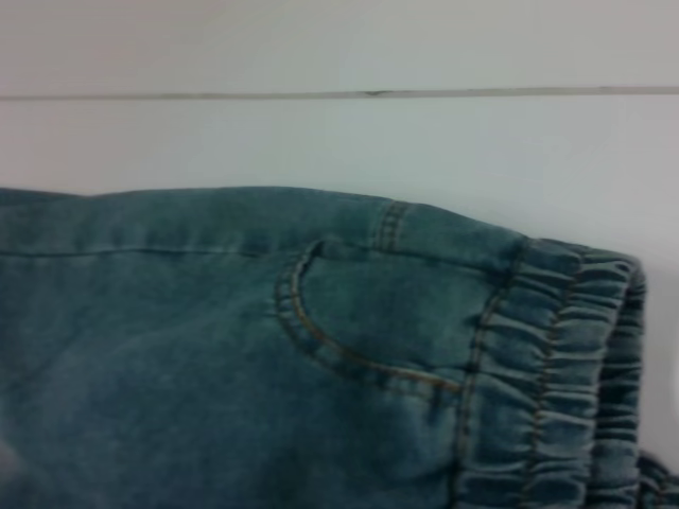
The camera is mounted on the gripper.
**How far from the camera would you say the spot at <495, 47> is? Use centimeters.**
approximately 32.9 cm

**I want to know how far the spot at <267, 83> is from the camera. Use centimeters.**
approximately 37.9 cm

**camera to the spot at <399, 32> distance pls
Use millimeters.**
approximately 360 mm

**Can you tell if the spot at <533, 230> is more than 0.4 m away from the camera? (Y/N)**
N

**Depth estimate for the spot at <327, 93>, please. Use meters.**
approximately 0.357 m

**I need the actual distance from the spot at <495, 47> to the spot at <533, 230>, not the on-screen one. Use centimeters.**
approximately 11.1 cm

